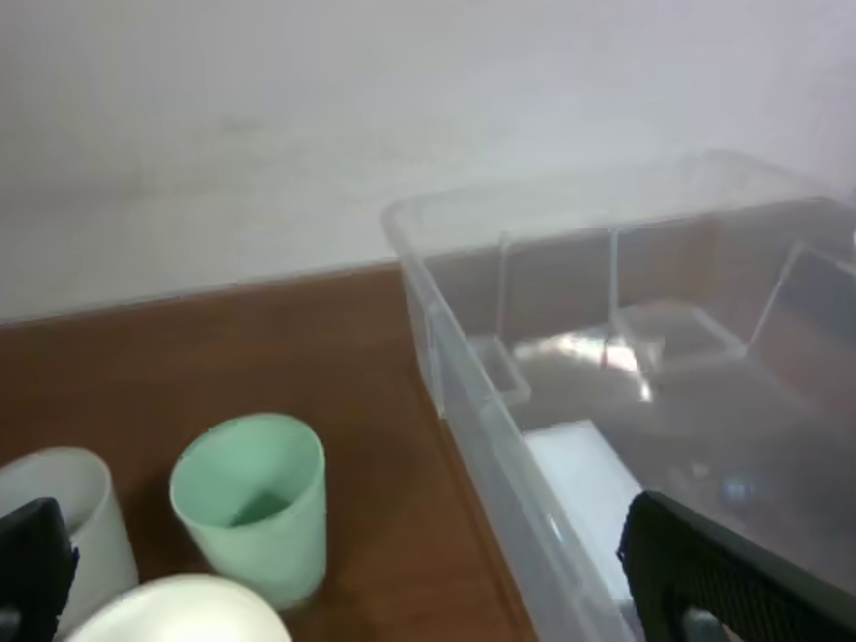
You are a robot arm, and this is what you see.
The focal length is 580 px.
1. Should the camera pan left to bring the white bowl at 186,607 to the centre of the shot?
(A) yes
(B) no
A
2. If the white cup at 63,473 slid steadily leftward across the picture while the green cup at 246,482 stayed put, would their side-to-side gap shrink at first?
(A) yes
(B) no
B
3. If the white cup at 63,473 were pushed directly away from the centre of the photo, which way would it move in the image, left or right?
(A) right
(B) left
B
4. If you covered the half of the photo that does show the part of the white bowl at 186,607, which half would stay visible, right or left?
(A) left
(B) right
B
